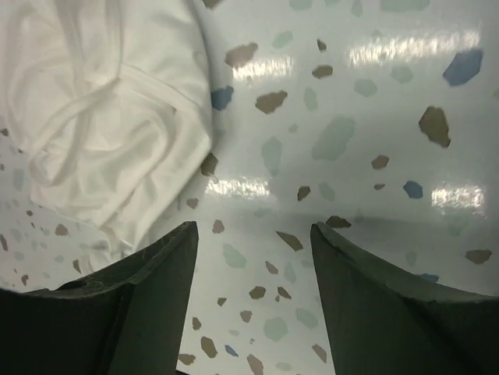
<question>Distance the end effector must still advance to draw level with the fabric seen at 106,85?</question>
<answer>Roughly 90 millimetres.</answer>
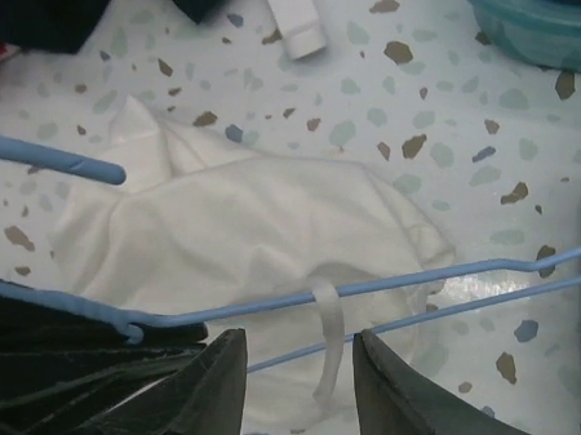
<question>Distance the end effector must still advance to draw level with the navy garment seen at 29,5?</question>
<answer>Roughly 301 millimetres.</answer>
